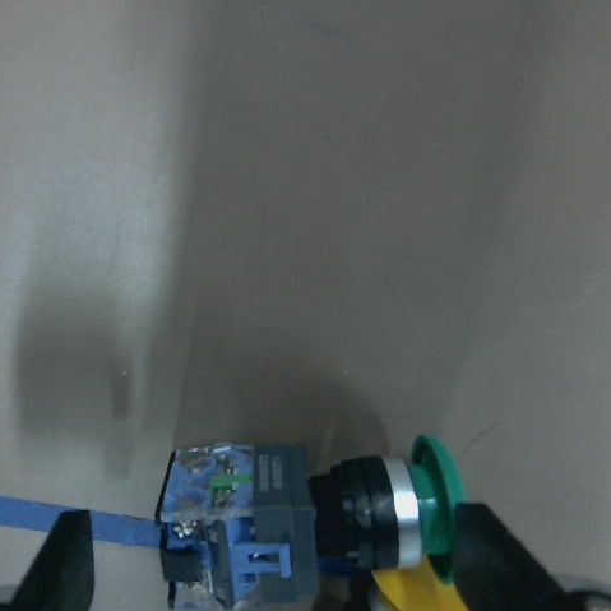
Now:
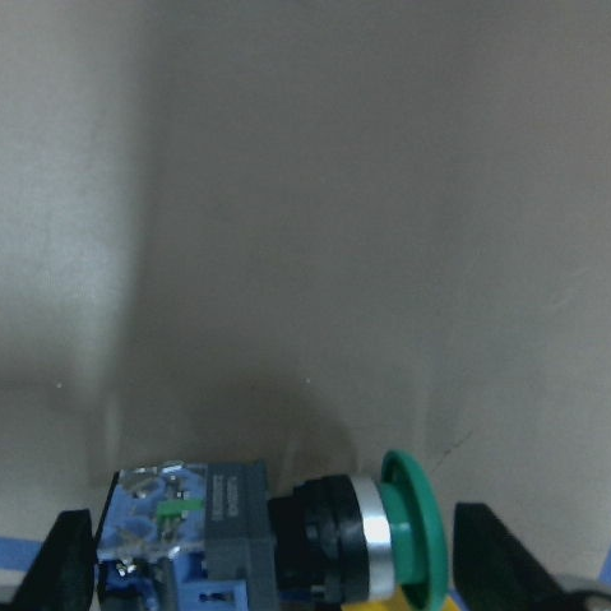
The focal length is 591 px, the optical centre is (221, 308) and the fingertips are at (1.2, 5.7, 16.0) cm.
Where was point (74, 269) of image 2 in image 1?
[139, 271]
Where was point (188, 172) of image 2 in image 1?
[238, 186]
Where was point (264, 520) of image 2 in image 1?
[305, 493]
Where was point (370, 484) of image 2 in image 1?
[401, 464]
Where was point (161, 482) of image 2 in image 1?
[212, 460]
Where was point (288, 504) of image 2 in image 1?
[326, 481]
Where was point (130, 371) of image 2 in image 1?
[185, 362]
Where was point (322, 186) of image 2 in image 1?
[358, 197]
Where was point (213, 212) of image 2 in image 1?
[260, 220]
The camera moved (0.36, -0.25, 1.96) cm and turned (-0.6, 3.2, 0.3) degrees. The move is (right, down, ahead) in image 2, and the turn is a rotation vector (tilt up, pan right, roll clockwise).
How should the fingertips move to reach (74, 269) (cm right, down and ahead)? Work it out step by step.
Match in image 1: (139, 271)
Lens distortion: small
With the camera's turn undone = (139, 271) rotated by (0.6, -3.2, -0.3) degrees = (105, 265)
Parallax in x = 105 - 74 = 31 px
Pixels from centre = 105 - 221 = -116 px
Depth = (focal length * move right - pixels from centre * move ahead) / parallax = (591 * 0.36 - (-116) * 1.96) / 31 = (212.76 - (-227.36)) / 31 = 440.12 / 31 = 14.2 cm
Right of the camera = (x - centre x) * depth / focal length = (74 - 221) * 14.2 / 591 = -3.5 cm
Down from the camera = (y - centre y) * depth / focal length = (269 - 308) * 14.2 / 591 = -0.9 cm
From the fingertips = (right, down, depth) - fingertips = (-3.5, -0.9, 14.2) - (1.2, 5.7, 16.0) = (-4.7, -6.6, -1.8) cm
Between the fingers? no
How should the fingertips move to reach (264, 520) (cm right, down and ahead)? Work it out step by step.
Match in image 1: (305, 493)
Lens distortion: small
With the camera's turn undone = (305, 493) rotated by (0.6, -3.2, -0.3) degrees = (272, 485)
Parallax in y = 485 - 520 = -35 px
Pixels from centre = 485 - 308 = 177 px
Depth = (focal length * move down - pixels from centre * move ahead) / parallax = (591 * (-0.25) - 177 * 1.96) / (-35) = (-147.75 - 346.92) / (-35) = -494.67 / (-35) = 14.1 cm
Right of the camera = (x - centre x) * depth / focal length = (264 - 221) * 14.1 / 591 = 1.0 cm
Down from the camera = (y - centre y) * depth / focal length = (520 - 308) * 14.1 / 591 = 5.1 cm
From the fingertips = (right, down, depth) - fingertips = (1.0, 5.1, 14.1) - (1.2, 5.7, 16.0) = (-0.2, -0.6, -1.9) cm
Between the fingers? yes
